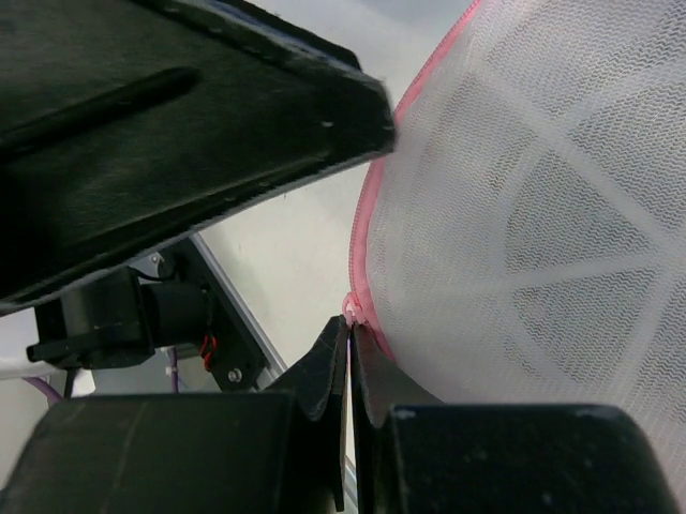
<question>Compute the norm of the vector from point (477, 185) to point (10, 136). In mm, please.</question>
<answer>102 mm</answer>
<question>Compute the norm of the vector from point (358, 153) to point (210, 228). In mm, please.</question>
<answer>398 mm</answer>
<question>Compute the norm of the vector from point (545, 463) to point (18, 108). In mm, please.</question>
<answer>88 mm</answer>
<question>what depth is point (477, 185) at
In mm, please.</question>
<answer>116 mm</answer>
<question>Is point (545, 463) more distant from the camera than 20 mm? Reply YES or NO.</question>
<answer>YES</answer>
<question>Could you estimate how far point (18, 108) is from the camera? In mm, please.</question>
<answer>68 mm</answer>
